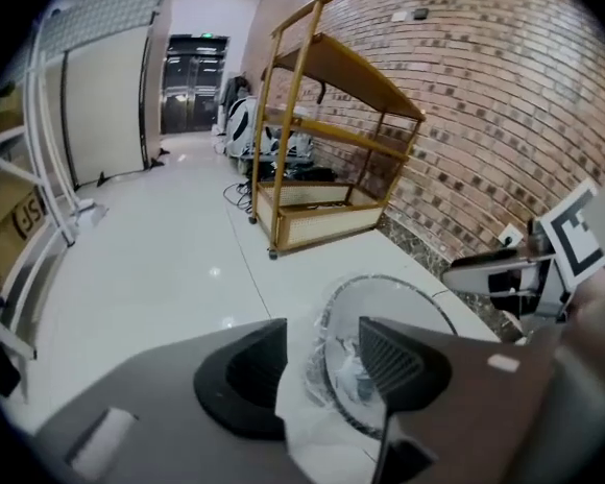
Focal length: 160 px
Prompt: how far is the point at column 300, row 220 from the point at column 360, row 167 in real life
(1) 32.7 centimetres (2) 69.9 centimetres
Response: 2

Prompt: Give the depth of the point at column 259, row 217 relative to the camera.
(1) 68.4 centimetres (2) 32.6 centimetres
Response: 1

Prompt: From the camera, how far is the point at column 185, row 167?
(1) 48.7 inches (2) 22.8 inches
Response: 1

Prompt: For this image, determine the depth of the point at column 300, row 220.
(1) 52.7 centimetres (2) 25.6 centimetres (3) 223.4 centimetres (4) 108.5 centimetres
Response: 1

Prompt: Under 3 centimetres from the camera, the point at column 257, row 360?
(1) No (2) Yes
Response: 1

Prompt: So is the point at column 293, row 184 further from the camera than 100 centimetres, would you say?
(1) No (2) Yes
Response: 1

